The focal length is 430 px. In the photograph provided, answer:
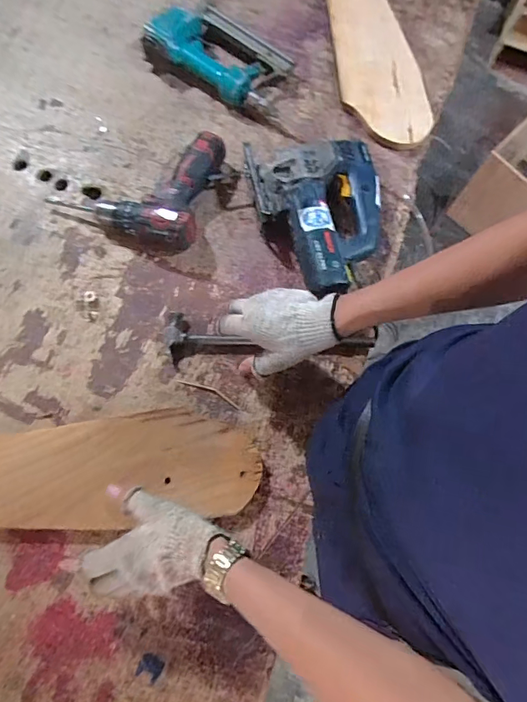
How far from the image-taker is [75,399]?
0.606 m

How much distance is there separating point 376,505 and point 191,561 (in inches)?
7.83

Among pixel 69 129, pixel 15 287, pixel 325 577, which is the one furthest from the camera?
pixel 69 129

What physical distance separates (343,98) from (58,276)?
1.897ft

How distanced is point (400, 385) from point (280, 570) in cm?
32.2

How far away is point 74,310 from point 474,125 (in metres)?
1.718

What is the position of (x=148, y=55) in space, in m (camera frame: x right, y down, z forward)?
(-0.202, -0.519, 0.754)

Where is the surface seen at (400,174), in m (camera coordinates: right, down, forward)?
(0.231, -0.298, 0.728)

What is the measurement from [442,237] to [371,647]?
1458mm

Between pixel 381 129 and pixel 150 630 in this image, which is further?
pixel 381 129

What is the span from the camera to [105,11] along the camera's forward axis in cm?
81.2

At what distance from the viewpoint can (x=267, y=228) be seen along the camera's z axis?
0.681m

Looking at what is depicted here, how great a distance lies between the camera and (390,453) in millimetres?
349

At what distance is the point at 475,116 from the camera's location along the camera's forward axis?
5.507ft

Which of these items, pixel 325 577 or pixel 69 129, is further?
pixel 69 129

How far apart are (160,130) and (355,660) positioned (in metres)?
0.783

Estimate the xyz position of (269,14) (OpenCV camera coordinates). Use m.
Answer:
(0.011, -0.636, 0.811)

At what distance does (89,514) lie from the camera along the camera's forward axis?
1.795ft

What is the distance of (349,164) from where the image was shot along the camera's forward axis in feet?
2.151

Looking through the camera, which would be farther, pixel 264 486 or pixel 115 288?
pixel 115 288

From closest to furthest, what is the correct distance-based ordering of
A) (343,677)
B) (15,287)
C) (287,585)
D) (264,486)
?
(343,677) → (287,585) → (264,486) → (15,287)

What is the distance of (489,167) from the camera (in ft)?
4.308

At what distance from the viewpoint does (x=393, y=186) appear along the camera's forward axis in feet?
2.385
